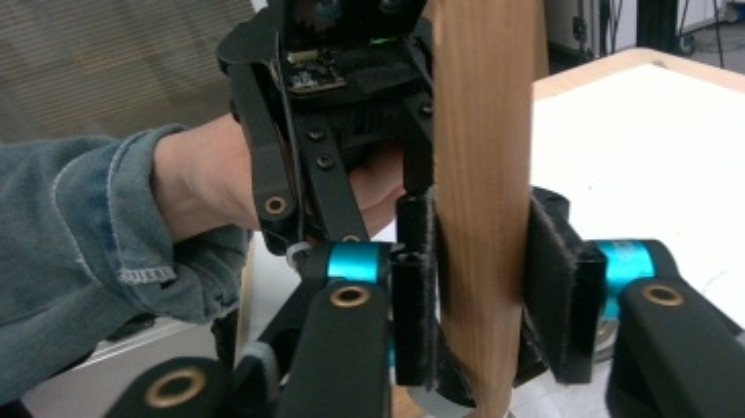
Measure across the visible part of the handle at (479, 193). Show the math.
True size ≈ 1.8 cm
Edges: (437, 194), (529, 192)
Size in the image = √((529 - 437)² + (194 - 192)²) = 92 px
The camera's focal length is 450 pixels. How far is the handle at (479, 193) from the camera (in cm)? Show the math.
Distance = focal length × true size / size in the image = 450 × 1.8 / 92 = 8.8 cm
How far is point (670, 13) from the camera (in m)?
1.229
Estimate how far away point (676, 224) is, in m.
0.316
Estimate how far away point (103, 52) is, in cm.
209.7
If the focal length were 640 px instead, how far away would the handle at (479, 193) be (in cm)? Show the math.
Distance = focal length × true size / size in the image = 640 × 1.8 / 92 = 12.5 cm
